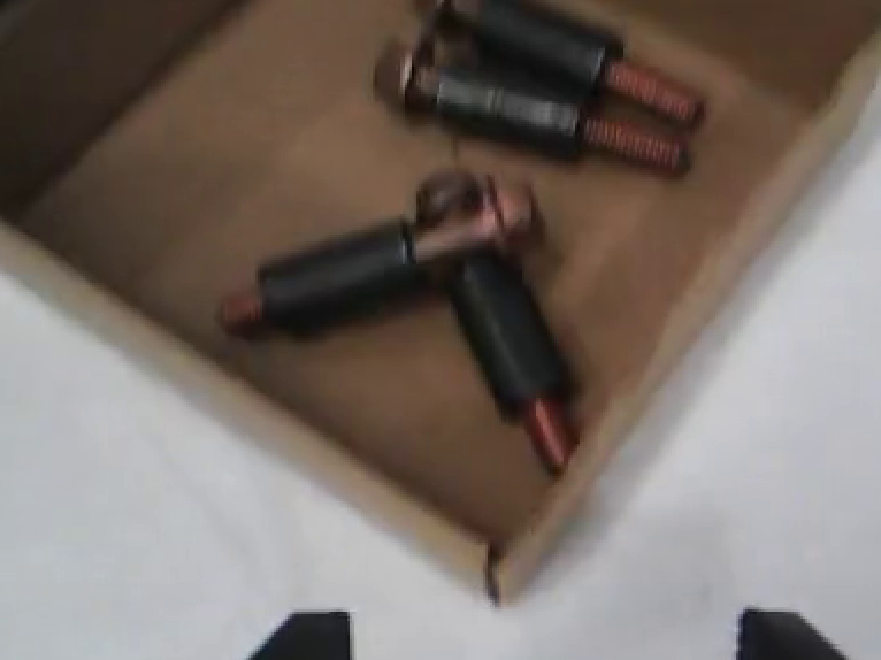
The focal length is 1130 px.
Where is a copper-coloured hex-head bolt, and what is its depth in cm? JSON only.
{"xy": [580, 54], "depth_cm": 27.9}
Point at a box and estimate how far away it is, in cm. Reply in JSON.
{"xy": [159, 123], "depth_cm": 28.8}
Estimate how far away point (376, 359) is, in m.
0.265
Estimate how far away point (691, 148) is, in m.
0.290
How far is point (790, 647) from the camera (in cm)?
10.5
